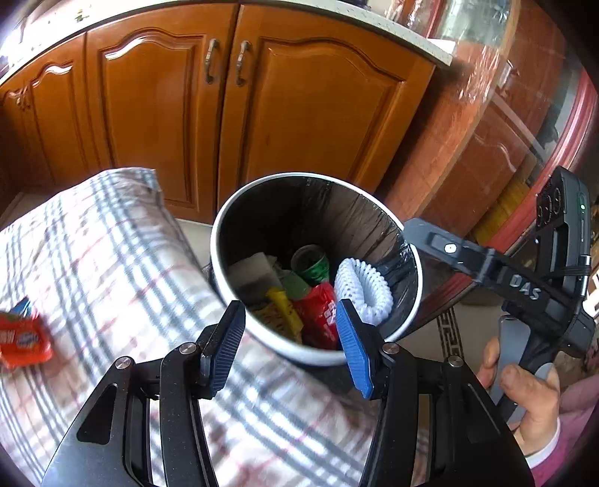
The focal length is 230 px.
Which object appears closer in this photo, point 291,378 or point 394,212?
point 291,378

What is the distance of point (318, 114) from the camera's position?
0.474 metres

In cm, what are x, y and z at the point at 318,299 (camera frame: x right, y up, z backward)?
(3.2, -5.6, -23.7)

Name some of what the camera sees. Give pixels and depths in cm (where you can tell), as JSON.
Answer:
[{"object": "smooth white-rimmed bin", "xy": [224, 224], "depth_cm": 19.8}, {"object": "red packet", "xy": [318, 314], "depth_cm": 23.1}, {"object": "white foam net", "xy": [361, 290]}, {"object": "plaid-covered counter", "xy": [112, 262], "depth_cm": 15.4}, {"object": "red snack wrapper", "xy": [24, 339]}]

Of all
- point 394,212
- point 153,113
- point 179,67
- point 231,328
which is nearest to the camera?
point 231,328

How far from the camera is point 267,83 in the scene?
1.381ft

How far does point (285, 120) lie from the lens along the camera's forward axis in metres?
0.493

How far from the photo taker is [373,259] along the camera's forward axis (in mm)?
275

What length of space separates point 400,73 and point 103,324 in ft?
2.092

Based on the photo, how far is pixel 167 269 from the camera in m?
0.162

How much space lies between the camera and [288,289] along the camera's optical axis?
290mm

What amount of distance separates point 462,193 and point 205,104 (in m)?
0.642

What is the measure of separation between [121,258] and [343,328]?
177 millimetres

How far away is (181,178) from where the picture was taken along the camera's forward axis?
626 millimetres

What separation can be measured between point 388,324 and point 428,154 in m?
0.509

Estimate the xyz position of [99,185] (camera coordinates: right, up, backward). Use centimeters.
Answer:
(-22.7, 7.3, -20.2)

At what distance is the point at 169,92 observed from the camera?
1.370 feet

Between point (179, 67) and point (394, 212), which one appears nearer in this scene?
point (179, 67)
